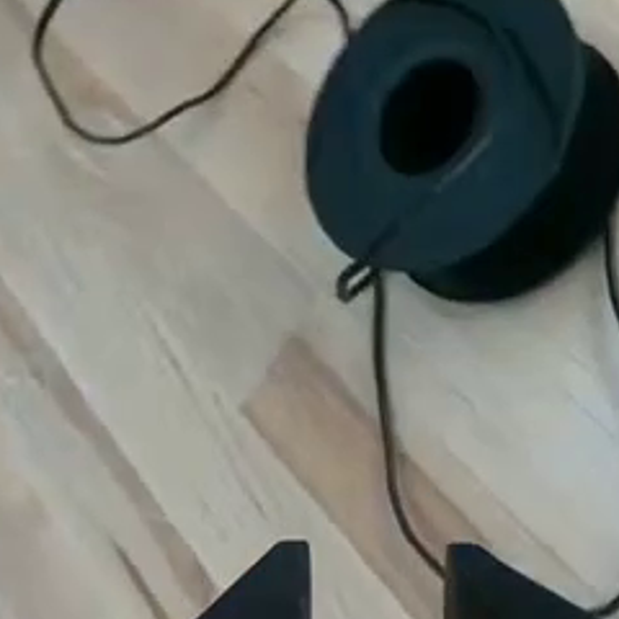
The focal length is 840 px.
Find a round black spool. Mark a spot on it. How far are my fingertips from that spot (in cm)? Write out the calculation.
Where the fingertips would meet: pixel (383, 575), depth: about 10.9 cm
Round black spool: pixel (473, 107), depth: about 17.9 cm
Ahead = object depth - fingertip depth = 17.9 - 10.9 = 7.0 cm
Right of the fingertips: about 2.6 cm
Down from the fingertips: about -8.9 cm
Straight-line distance = sqrt(ahead^2 + right^2 + down^2) = sqrt(7.0^2 + 2.6^2 + (-8.9)^2) = 11.6 cm
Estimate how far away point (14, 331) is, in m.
0.323
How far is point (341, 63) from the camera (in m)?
0.193
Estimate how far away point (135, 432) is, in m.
0.278
